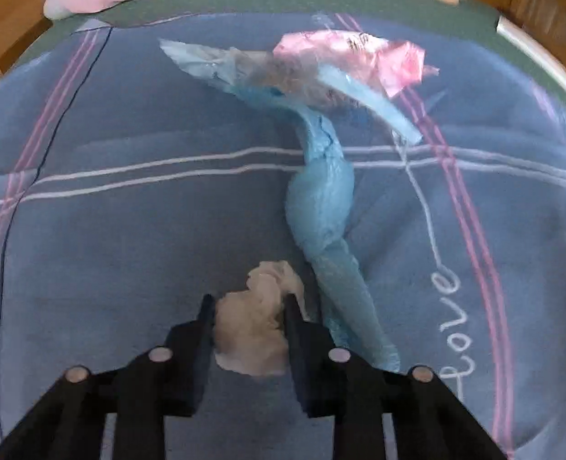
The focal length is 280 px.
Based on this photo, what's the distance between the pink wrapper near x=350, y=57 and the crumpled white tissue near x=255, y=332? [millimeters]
183 mm
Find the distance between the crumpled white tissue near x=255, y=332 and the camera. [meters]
Looks like 0.103 m.
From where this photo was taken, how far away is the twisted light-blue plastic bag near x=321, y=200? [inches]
Estimated at 5.1 in.
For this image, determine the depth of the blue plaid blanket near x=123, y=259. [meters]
About 0.137 m.
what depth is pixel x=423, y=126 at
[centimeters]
20.0 cm from the camera.
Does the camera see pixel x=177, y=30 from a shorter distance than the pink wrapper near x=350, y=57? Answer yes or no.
No.
